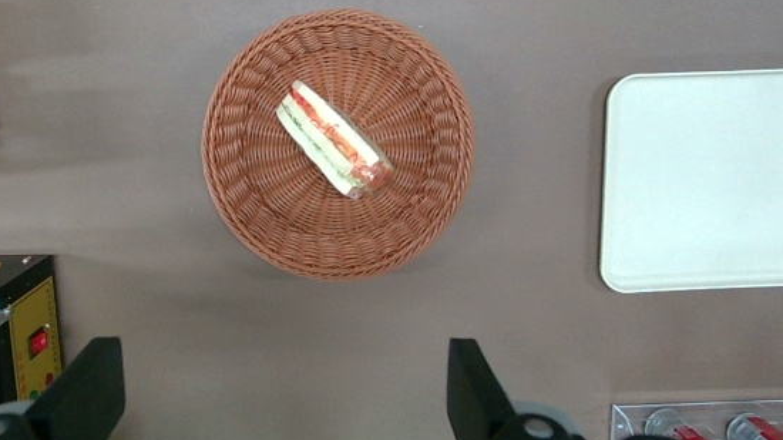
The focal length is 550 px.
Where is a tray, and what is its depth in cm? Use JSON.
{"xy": [692, 175], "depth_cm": 64.8}
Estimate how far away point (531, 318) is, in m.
0.675
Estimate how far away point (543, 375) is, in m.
0.690
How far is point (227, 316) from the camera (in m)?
0.660
